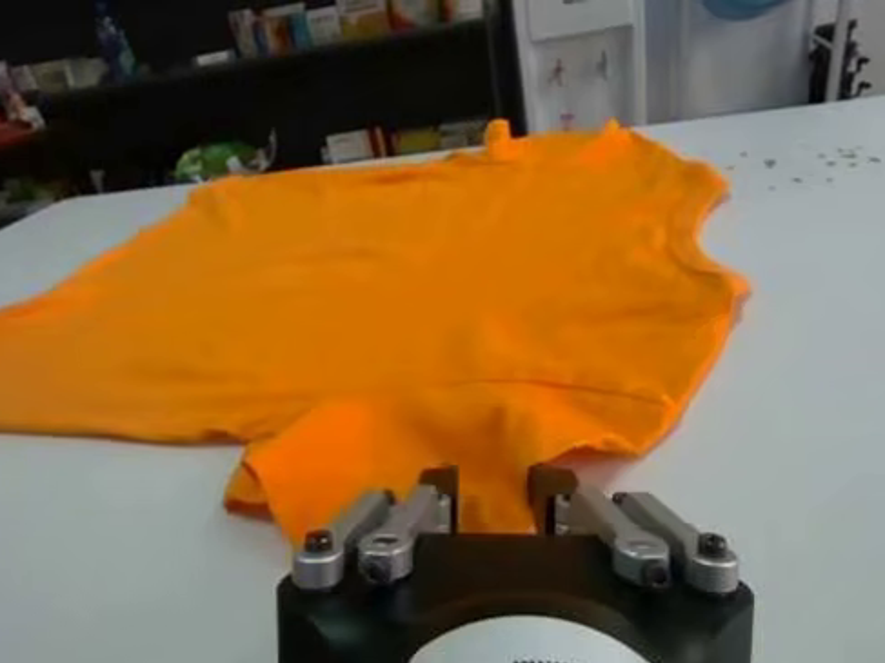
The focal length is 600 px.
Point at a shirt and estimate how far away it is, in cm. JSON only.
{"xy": [424, 291], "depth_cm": 40.3}
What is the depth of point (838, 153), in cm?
47.1
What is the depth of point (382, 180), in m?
0.609
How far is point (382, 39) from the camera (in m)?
1.588
